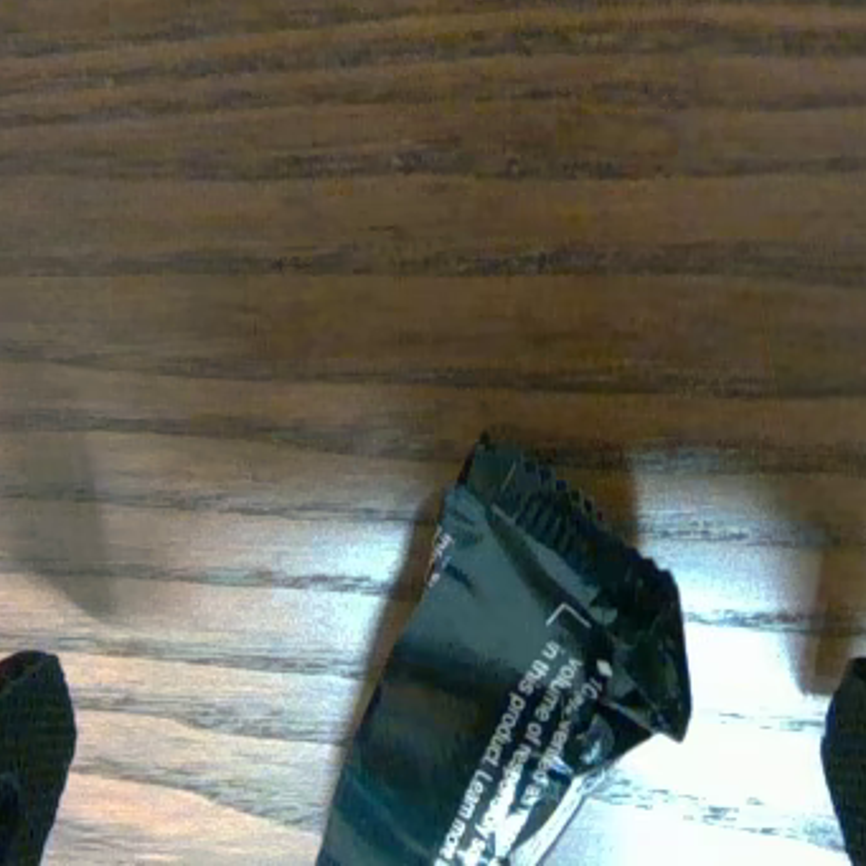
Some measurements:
(1) Please tell me if, in the camera image, the end effector must shift up or down to be aimed at the Oreo packet @ <532, 679>.
(1) down (2) up
Solution: (2) up
(2) Give the depth of the Oreo packet @ <532, 679> relative to the camera.
(1) 15.0 in (2) 6.9 in (3) 32.7 in (4) 3.2 in
Solution: (4) 3.2 in
(3) Compute the lateral displacement of the Oreo packet @ <532, 679> from the center of the fingertips. (Unit: inches)
Solution: 0.4 in right
